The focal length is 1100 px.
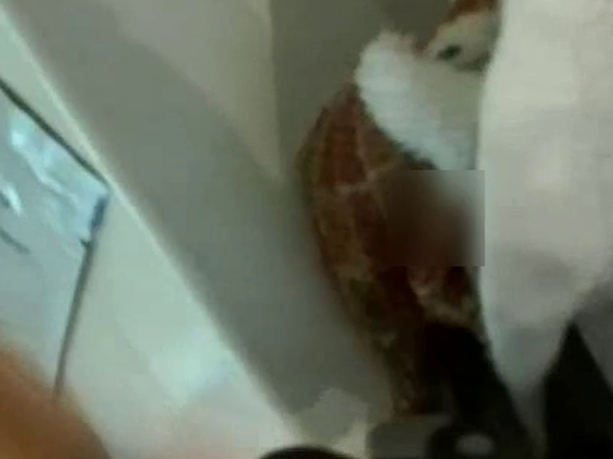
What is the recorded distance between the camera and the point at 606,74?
134 millimetres

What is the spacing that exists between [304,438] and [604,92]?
6.7cm

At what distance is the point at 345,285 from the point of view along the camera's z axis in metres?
0.17

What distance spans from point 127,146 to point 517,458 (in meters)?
0.07

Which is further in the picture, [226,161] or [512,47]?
[226,161]

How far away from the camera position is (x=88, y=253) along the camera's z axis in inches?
6.76

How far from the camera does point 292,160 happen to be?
171 millimetres

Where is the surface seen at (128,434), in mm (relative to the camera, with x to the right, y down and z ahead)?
(-32, 37, 201)

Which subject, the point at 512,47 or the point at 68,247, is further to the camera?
the point at 68,247

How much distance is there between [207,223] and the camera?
0.16 meters

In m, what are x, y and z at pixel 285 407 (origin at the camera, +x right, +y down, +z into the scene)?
(-0.003, 0.026, 0.163)

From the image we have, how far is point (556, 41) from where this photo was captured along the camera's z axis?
0.13 metres

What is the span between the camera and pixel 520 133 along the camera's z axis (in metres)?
0.14

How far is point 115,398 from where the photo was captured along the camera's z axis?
0.644 feet

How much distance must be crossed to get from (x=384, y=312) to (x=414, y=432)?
0.02 metres

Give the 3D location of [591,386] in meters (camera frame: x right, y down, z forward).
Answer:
(0.037, 0.020, 0.143)

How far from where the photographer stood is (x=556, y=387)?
0.482ft

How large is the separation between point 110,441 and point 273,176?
7.1cm

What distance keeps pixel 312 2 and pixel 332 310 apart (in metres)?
0.05
